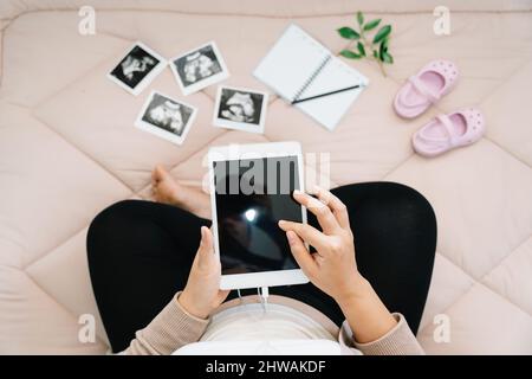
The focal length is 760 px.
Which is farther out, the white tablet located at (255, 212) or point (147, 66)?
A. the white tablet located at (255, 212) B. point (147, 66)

B. point (147, 66)

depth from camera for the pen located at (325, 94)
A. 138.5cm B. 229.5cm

A. 138.5cm

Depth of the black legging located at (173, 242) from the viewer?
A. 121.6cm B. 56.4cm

A. 121.6cm

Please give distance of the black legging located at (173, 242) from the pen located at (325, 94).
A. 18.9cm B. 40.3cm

B. 40.3cm

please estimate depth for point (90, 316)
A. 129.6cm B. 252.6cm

A. 129.6cm

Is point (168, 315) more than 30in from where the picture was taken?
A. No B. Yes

B. Yes

